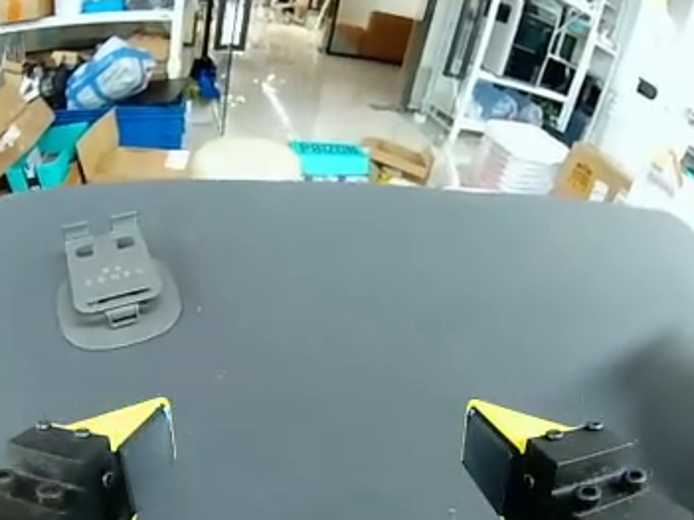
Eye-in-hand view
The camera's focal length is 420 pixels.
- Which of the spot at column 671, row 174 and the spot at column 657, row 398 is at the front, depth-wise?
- the spot at column 657, row 398
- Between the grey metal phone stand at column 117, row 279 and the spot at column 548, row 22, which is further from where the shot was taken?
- the spot at column 548, row 22
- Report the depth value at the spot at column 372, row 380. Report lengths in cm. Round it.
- 24 cm
